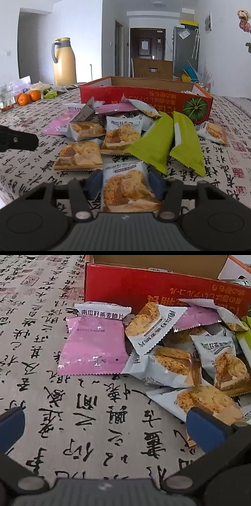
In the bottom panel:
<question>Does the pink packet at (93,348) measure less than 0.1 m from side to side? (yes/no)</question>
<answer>yes</answer>
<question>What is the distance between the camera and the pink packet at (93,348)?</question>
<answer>255 mm</answer>
